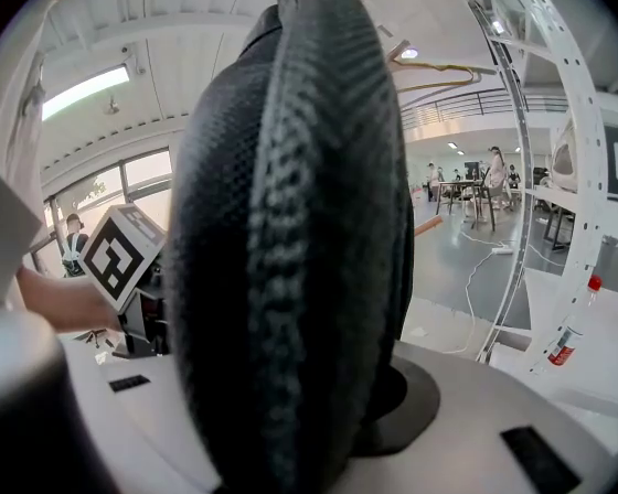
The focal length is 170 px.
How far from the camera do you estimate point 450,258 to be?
132.8 centimetres

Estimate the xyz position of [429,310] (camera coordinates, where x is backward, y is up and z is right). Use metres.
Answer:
(-0.920, -0.426, 0.815)

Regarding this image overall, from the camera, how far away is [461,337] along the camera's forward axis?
2.401 ft

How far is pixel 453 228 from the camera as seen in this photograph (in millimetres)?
2068

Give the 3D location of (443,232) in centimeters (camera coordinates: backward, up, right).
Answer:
(-203.4, 23.8, 197.3)

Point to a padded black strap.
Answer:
(295, 253)

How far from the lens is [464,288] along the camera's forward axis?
907 mm

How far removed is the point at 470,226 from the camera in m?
1.975

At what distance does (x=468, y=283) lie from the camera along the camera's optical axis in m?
0.921

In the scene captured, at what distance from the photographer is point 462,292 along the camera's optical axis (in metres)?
0.872

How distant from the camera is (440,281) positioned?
3.495 feet
